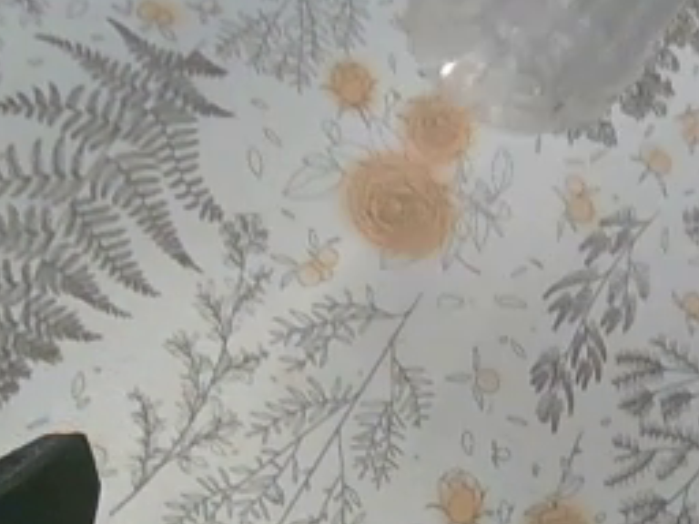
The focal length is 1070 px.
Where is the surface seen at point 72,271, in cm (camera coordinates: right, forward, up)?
(-9.6, 37.9, -0.4)

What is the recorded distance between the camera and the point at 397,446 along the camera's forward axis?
1.238 ft

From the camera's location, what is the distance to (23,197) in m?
0.387

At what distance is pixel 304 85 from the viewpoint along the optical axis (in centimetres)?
43.3

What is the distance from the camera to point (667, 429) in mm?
403

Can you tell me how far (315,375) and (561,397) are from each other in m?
0.094

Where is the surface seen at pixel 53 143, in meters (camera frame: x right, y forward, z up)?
(-0.107, 0.398, 0.042)

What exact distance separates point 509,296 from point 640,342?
0.057m

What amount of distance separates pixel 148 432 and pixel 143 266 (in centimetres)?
6.1

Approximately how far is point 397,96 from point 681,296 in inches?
5.57

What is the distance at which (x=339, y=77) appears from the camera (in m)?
0.438

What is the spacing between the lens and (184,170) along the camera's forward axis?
0.405 m

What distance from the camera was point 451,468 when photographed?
37.8 centimetres

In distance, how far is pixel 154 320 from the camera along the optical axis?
1.240 ft

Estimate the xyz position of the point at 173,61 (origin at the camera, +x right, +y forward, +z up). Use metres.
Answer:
(-0.067, 0.424, 0.077)

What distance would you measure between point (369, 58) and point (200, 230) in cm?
10.7

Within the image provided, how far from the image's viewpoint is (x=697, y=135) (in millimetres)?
468
